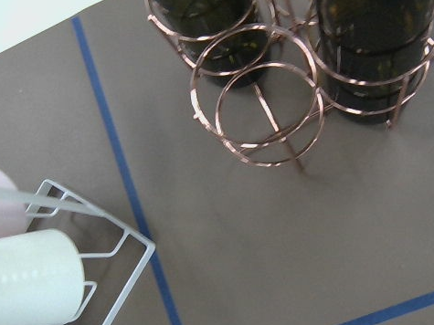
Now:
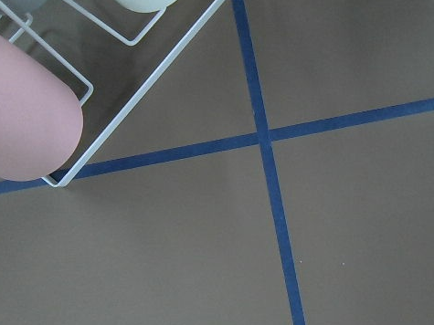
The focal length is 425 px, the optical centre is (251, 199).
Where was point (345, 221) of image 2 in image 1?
out of view
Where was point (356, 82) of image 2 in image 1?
[268, 318]
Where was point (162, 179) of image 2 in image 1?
out of view
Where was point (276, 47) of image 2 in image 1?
[193, 298]
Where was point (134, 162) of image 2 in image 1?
out of view
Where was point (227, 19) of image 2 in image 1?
[149, 280]
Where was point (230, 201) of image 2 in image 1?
out of view
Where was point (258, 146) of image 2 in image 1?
out of view
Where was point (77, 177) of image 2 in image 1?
out of view
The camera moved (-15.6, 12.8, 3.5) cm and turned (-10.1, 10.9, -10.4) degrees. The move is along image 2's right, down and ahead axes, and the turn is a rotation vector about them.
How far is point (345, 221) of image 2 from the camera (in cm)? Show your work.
Match in image 1: out of view, so can't triangulate
Depth: about 35.0 cm
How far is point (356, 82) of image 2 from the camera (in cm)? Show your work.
Match in image 1: (268, 318)
Lens distortion: small
With the camera's turn undone = (268, 318) rotated by (10.1, -10.9, 10.4) degrees = (173, 235)
Disparity in x = 173 - 356 = -183 px
Pixels from centre = 173 - 251 = -78 px
Depth = (focal length * move right - pixels from centre * move ahead) / disparity = (425 * (-15.6) - (-78) * 3.5) / (-183) = (-6630 - (-273)) / (-183) = -6357 / (-183) = 34.7 cm
